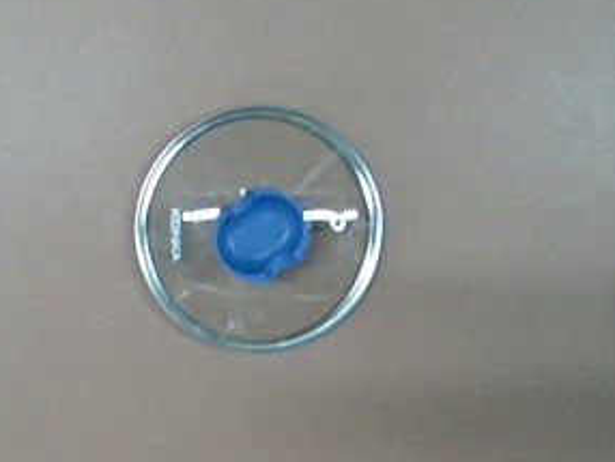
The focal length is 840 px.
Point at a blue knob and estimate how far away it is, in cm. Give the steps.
Pixel: (259, 228)
Endpoints: (222, 263), (300, 206)
Size in the image = √((300 − 222)² + (263 − 206)²) = 97 px
Physical size ≈ 6.2 cm
Depth = focal length × physical size ÷ size in the image = 840 × 6.2 ÷ 97 = 53.7 cm
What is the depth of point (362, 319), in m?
0.60
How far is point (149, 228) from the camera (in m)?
0.59
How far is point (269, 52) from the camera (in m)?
0.57
